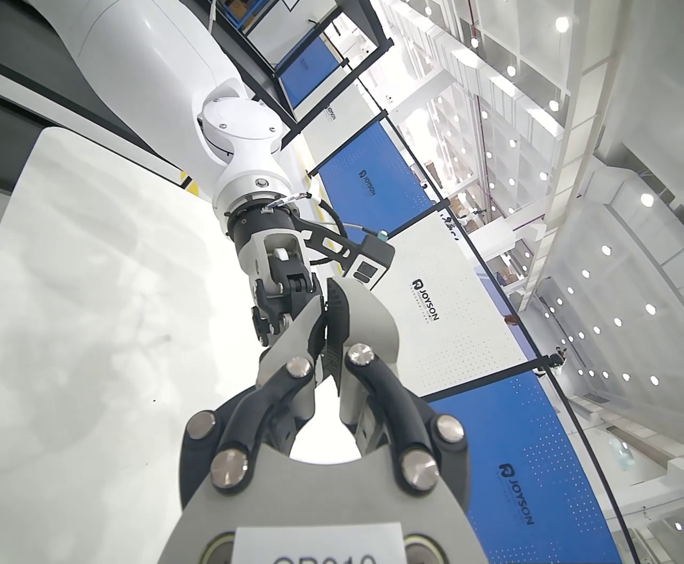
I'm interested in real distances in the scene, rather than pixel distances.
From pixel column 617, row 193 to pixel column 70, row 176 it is 4.81m.
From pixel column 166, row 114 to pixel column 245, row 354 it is 0.33m.
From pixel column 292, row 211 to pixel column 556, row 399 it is 1.63m.
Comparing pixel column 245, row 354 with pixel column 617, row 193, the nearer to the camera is pixel column 245, row 354.
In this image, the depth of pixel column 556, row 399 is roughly 1.20m.
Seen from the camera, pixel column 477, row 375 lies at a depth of 1.40m.
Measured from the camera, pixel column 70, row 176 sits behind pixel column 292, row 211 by 0.04m.
